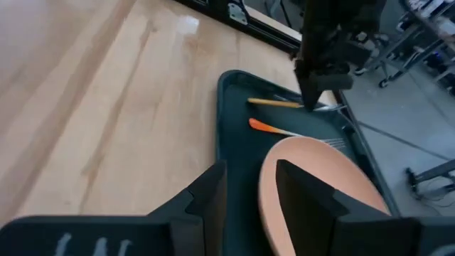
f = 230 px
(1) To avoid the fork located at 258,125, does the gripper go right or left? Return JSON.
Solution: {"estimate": "left"}
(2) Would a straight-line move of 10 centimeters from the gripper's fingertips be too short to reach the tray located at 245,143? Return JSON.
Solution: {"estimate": true}
